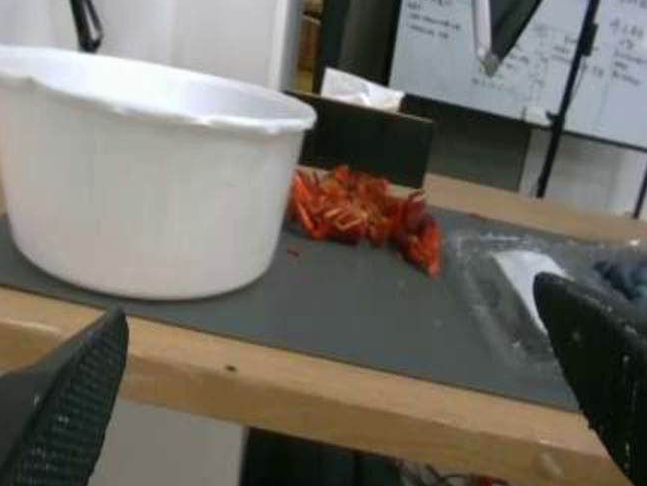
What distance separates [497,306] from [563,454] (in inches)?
5.52

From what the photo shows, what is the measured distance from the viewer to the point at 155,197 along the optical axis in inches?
10.32

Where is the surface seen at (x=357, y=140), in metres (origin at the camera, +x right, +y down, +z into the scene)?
(0.049, -0.113, 0.733)

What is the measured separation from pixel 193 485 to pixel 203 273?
34.93 inches

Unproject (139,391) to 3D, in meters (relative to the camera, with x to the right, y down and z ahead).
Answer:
(-0.097, 0.059, 0.250)

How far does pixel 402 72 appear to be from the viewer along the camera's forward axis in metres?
2.527

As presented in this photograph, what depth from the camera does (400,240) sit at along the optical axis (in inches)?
18.31

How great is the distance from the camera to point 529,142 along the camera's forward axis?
2.843 metres

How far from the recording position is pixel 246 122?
26.8 centimetres

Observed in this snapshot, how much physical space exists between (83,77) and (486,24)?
897mm

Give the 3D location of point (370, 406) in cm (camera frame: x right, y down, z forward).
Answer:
(2.4, 6.4, 25.5)

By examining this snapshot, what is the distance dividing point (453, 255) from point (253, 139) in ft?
0.860

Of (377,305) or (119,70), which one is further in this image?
(119,70)

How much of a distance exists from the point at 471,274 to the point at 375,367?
181mm

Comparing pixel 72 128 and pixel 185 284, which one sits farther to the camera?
pixel 185 284

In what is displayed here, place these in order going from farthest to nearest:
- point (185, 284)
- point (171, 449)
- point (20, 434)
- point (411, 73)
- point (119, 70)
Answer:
point (411, 73) > point (171, 449) > point (119, 70) > point (185, 284) > point (20, 434)

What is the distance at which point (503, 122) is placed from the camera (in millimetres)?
2805

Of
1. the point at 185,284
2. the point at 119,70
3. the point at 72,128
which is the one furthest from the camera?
the point at 119,70

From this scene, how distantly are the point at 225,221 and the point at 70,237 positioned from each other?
0.289ft

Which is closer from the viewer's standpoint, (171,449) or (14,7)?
(14,7)

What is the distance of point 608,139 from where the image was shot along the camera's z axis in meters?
2.661

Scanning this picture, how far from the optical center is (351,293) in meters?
0.366

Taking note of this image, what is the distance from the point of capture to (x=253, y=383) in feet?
0.823
